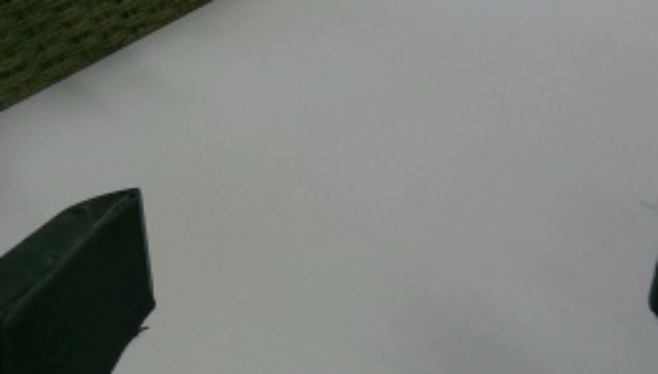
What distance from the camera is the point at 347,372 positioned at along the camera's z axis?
190 mm

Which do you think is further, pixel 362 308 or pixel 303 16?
pixel 303 16

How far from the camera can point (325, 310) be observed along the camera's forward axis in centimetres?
21.1

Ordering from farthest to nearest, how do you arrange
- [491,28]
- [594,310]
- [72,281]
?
[491,28]
[594,310]
[72,281]

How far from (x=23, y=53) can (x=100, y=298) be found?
15.52 inches

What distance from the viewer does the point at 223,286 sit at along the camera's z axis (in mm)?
233

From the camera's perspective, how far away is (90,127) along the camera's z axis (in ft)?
1.186

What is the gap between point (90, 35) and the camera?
0.426 meters

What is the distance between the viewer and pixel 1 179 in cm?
34.0

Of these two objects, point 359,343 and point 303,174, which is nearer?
point 359,343

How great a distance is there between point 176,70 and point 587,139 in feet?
0.922

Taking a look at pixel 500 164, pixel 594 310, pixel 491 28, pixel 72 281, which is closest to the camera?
pixel 72 281

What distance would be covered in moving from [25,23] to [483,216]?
0.358 m

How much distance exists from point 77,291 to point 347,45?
0.308 meters

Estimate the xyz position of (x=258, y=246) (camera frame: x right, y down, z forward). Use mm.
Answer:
(-31, 27, 244)

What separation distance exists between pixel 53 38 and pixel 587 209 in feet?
1.278

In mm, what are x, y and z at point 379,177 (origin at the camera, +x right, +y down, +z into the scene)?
(25, -5, 258)

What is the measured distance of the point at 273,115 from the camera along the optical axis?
0.320 metres

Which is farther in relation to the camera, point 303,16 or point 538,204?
point 303,16

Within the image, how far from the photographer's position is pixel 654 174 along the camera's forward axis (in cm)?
21.8

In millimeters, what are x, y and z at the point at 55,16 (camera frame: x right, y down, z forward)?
(-204, -128, 405)

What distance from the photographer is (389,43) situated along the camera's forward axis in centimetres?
34.9

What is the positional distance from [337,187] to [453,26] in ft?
0.509
